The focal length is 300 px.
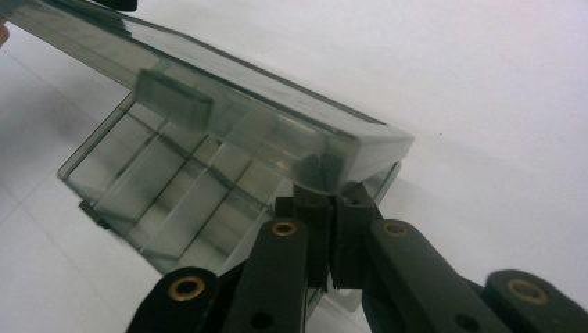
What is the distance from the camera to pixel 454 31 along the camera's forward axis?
0.246 m

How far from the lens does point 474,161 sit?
20.3 centimetres

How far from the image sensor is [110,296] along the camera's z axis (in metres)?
0.213

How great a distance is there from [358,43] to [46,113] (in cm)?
31.0

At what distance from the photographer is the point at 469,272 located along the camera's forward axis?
17.8cm

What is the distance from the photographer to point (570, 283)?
0.167 m

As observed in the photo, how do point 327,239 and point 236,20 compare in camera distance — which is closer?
point 327,239

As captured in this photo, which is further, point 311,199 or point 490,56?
point 490,56

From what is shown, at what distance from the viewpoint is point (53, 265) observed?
23.0 centimetres

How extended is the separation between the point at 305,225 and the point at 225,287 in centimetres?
2.4

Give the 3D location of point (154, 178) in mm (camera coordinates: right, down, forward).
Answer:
(-103, 9, 223)

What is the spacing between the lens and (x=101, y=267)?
22.2cm

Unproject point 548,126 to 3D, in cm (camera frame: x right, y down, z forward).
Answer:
(17.2, -2.6, 20.2)

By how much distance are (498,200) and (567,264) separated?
47 mm

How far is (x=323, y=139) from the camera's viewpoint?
0.081 m

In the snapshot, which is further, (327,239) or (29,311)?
(29,311)

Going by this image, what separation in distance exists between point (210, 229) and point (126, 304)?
0.076 metres
